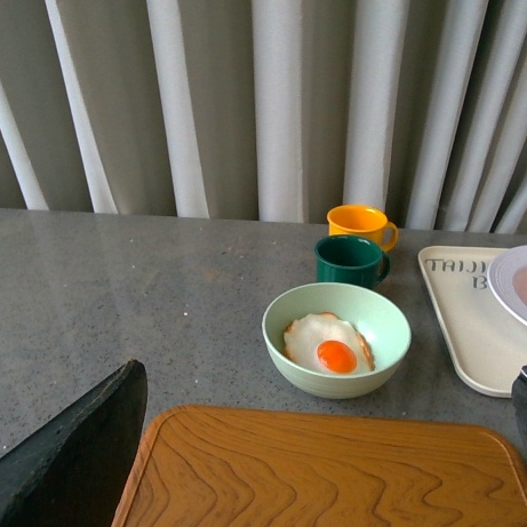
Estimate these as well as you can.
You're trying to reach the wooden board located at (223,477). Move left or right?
Left
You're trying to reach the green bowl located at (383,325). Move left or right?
Right
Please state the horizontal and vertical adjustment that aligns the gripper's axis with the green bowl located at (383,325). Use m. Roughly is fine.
Right by 0.08 metres; down by 0.18 metres
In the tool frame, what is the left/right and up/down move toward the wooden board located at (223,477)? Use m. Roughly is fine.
Left by 0.05 metres; down by 0.21 metres
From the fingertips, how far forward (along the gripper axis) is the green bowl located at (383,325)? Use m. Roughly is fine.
About 0.27 metres
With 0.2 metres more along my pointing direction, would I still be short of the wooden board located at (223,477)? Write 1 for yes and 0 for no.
0
